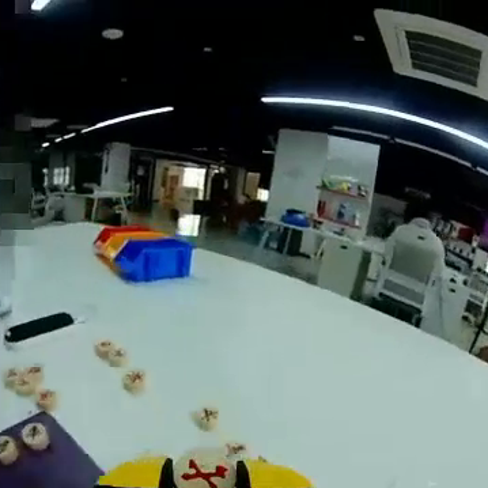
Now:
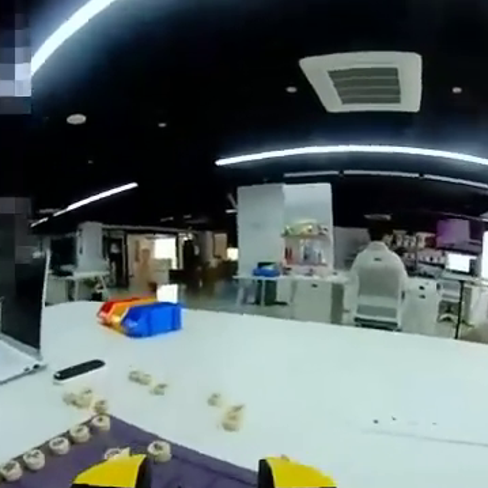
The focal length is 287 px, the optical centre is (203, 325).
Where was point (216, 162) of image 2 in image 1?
[262, 98]
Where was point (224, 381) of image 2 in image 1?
[226, 381]
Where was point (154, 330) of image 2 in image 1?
[152, 275]
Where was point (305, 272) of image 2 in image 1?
[335, 230]
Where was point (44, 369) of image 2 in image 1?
[1, 318]
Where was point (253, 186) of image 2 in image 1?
[297, 131]
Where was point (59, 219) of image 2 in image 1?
[86, 136]
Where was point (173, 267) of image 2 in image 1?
[199, 197]
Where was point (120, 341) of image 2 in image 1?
[107, 285]
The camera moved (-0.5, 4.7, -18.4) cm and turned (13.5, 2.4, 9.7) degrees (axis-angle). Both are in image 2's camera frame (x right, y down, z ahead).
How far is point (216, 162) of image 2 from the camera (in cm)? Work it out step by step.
Match in image 1: (262, 98)
Lens distortion: too large to triangulate
Estimated depth ≈ 385.7 cm
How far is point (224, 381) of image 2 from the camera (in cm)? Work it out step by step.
Match in image 1: (226, 381)
Lens distortion: small
Without the rotation = (226, 381) rotated by (-13.5, -2.4, -9.7) degrees = (231, 451)
Disparity in y = 451 − 381 = 70 px
Pixels from centre = 451 − 325 = 126 px
Depth = (focal length × move down − pixels from centre × move ahead) / disparity = (287 × 4.7 − 126 × (-18.4)) / 70 = (1348.9 − (-2318.4)) / 70 = 3667.3 / 70 = 52.4 cm
